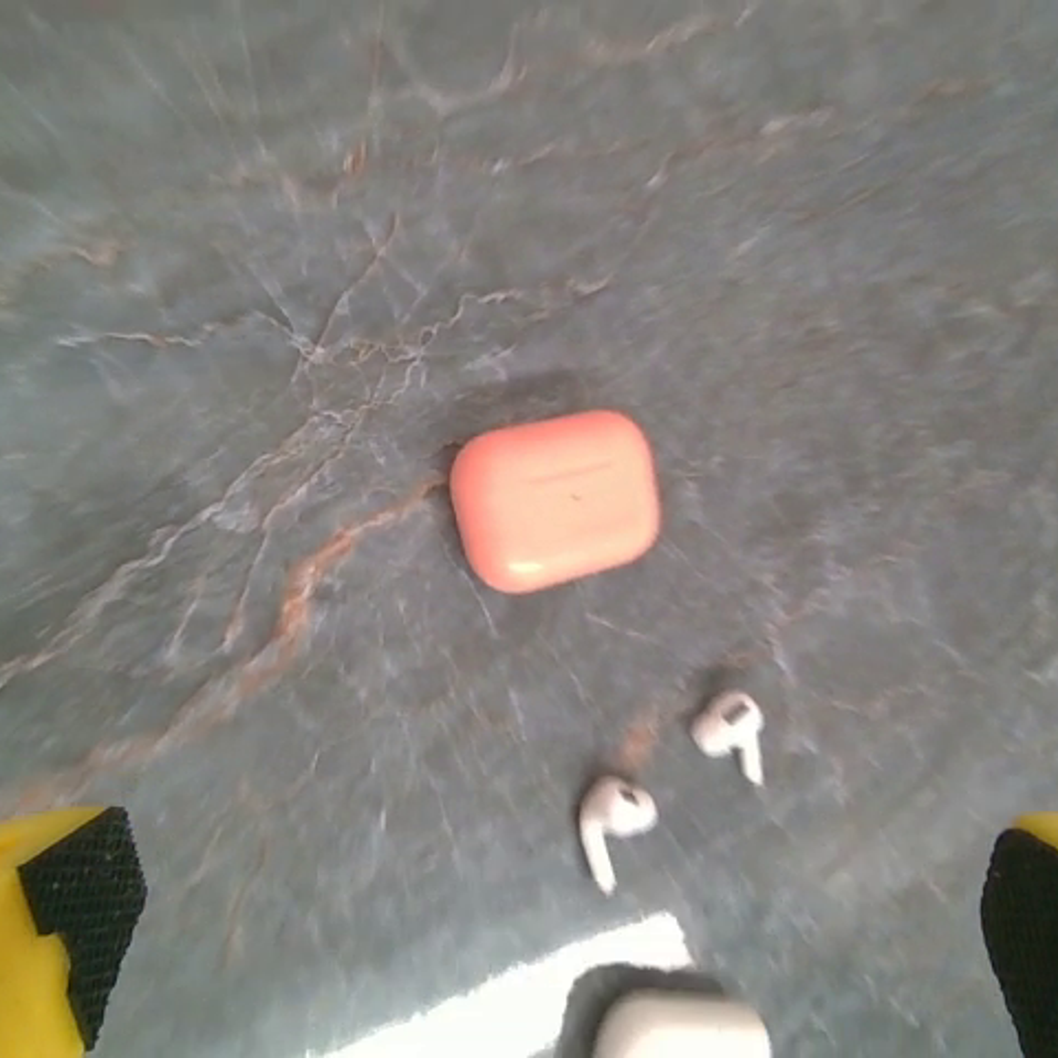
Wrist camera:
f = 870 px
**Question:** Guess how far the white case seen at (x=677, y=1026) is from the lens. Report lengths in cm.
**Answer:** 26 cm.

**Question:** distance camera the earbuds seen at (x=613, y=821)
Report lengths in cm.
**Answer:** 25 cm.

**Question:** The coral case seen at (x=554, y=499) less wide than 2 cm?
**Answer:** No.

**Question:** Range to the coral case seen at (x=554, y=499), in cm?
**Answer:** 23 cm.

